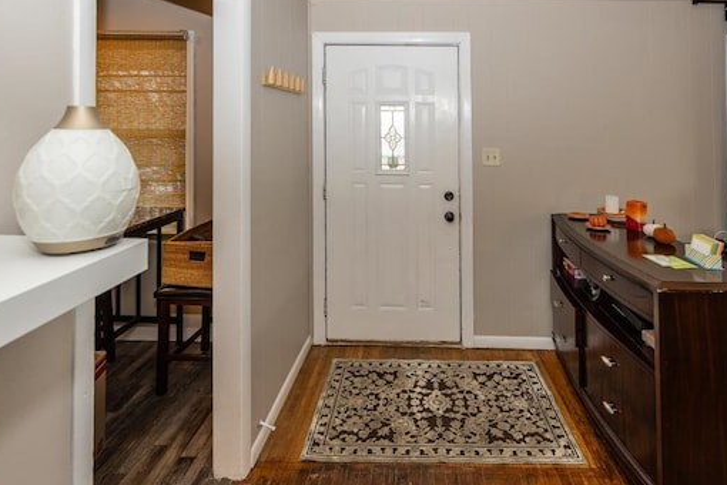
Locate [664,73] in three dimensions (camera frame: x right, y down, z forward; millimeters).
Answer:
(1979, -1111, 3570)

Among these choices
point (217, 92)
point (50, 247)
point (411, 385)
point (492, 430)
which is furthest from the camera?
point (411, 385)

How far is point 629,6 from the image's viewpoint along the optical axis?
354 centimetres

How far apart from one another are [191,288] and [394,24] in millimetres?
2186

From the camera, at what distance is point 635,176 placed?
11.9 feet

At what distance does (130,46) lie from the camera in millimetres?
3468

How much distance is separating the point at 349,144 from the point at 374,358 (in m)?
1.46

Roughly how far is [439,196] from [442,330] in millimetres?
938

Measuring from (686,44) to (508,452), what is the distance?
2.93 metres

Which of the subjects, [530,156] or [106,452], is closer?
[106,452]

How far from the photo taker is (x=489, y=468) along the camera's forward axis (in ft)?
7.33

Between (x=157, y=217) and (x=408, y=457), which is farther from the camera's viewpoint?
(x=157, y=217)

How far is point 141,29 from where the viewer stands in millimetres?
3523

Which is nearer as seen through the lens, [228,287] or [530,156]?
[228,287]

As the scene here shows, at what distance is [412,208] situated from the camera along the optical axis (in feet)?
12.2

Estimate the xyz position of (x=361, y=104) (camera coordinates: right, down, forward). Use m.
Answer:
(-0.02, -0.95, 3.66)

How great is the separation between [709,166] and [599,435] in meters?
2.17

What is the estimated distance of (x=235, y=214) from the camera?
6.82 feet

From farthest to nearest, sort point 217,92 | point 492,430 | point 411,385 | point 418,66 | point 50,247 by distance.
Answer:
point 418,66 > point 411,385 > point 492,430 > point 217,92 > point 50,247

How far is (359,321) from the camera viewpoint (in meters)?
3.78

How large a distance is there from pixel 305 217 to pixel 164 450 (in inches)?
67.9

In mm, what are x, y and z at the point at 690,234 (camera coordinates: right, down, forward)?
(2176, -52, 3623)

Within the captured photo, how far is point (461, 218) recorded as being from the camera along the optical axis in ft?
12.1
